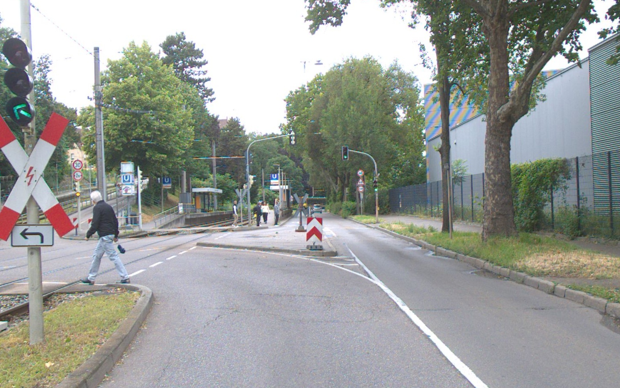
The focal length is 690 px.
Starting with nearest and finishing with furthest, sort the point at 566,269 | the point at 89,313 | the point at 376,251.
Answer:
the point at 89,313 → the point at 566,269 → the point at 376,251

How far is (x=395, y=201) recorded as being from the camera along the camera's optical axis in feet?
233

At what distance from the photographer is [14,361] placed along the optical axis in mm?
6398

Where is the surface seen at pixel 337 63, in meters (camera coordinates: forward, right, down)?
(75.93, 3.04, -13.56)

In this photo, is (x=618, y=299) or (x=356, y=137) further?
(x=356, y=137)

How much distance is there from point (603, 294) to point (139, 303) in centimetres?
715

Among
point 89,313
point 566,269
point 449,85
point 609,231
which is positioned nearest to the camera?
point 89,313

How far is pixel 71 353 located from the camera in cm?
668

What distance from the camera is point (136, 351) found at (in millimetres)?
7184

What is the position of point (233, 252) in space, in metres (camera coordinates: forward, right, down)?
(22.36, -2.47, 1.79)

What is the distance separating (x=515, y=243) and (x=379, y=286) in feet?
20.6

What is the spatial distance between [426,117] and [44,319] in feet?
209

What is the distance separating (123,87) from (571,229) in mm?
42201

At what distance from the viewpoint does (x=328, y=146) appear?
248ft

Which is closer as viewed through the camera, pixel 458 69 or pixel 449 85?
pixel 458 69

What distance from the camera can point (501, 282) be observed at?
47.2 ft

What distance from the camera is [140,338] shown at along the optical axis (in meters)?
7.78

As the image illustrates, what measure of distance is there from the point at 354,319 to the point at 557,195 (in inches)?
718

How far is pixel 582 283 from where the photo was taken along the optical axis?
12.1m

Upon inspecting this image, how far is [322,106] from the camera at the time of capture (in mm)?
76331

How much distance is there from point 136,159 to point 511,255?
47587mm

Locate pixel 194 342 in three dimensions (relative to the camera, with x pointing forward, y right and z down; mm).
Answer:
(7645, -1267, 1556)
